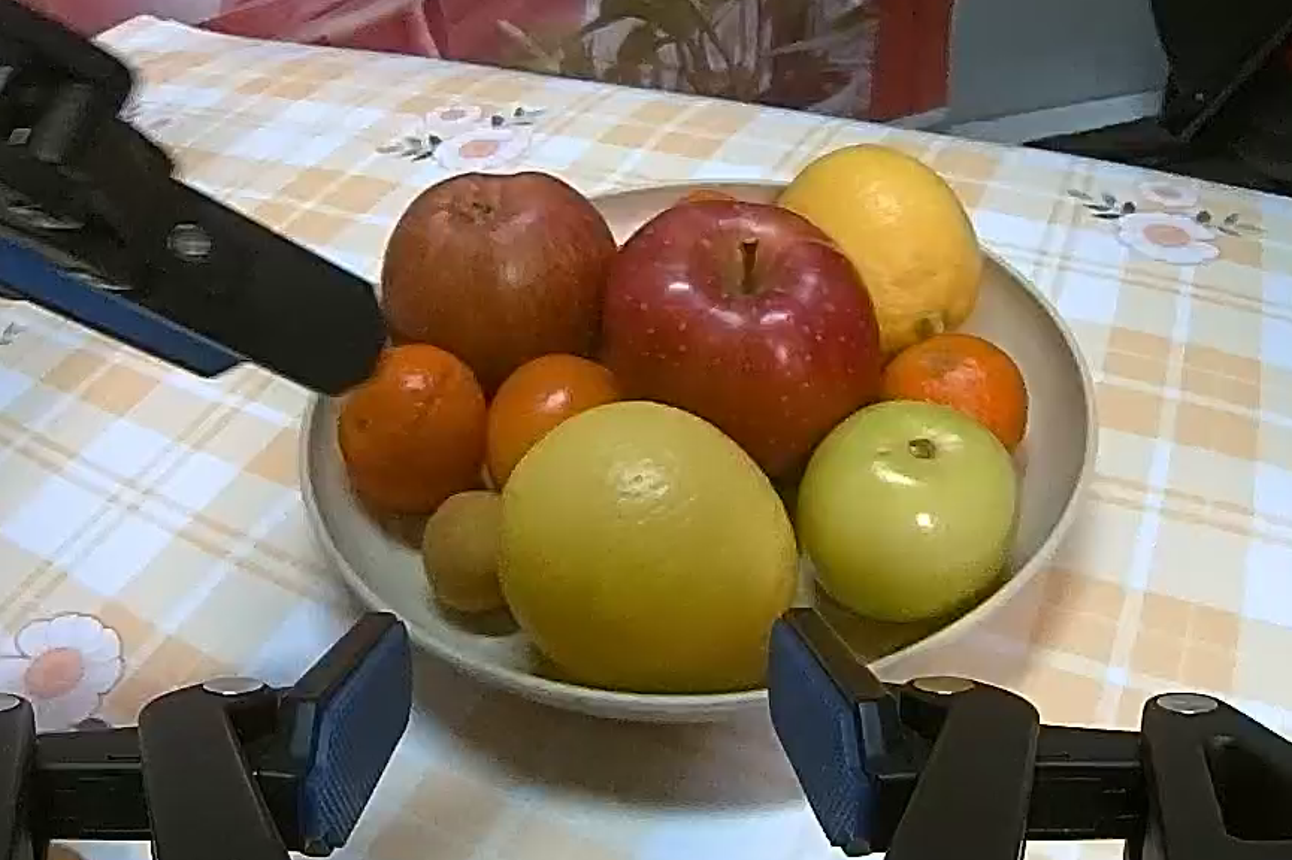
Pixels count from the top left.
Q: How wide is the green apple where the fingers would close on it?
A: 4.4 centimetres
Q: Is the green fruit @ x=644, y=539 more than 4 centimetres wide, edge to edge?
A: yes
Q: Is the green apple nearer to the camera than the plate, or the other way round?
A: the green apple
